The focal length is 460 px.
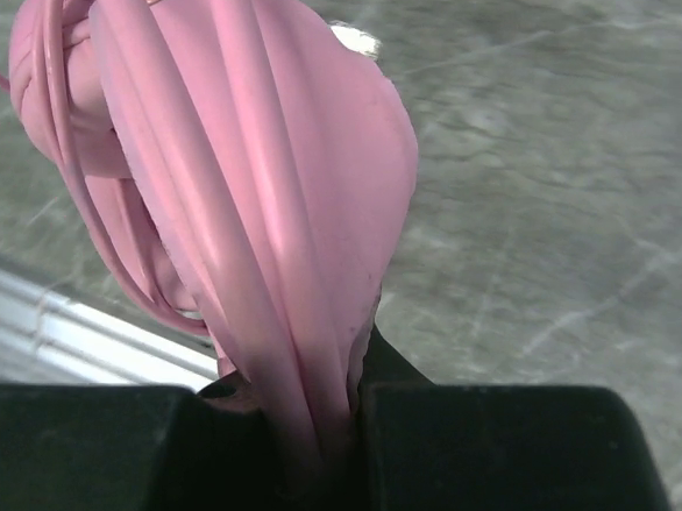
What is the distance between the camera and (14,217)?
1.131ft

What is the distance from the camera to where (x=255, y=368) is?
0.065m

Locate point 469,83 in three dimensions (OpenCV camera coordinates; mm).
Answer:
(76, -101, 265)

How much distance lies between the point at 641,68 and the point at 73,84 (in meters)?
0.276

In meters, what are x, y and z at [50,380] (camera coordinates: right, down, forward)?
(-0.236, 0.101, 0.377)

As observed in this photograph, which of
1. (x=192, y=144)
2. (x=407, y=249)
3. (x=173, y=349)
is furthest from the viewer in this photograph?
(x=173, y=349)

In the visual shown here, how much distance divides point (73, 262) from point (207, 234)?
1.100 feet

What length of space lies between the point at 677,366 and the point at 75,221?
42.3cm

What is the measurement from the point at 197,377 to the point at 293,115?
31.5 cm

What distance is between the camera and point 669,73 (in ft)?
0.802

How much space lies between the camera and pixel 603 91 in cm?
25.3

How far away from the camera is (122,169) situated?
0.490 feet

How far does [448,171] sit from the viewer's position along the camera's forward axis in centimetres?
27.9

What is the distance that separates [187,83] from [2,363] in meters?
0.418

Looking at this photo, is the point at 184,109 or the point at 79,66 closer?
the point at 184,109

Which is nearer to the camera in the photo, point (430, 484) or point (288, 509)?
point (430, 484)

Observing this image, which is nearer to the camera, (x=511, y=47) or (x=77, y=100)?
(x=77, y=100)

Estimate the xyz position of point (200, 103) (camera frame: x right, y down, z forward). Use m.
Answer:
(-0.021, -0.023, 0.068)

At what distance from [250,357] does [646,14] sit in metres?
0.290

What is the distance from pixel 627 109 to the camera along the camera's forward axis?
253 mm

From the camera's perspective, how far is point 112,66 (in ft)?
0.228

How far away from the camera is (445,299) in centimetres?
30.0

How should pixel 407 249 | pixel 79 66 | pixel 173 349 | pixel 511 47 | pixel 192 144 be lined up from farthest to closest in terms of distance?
1. pixel 173 349
2. pixel 407 249
3. pixel 511 47
4. pixel 79 66
5. pixel 192 144
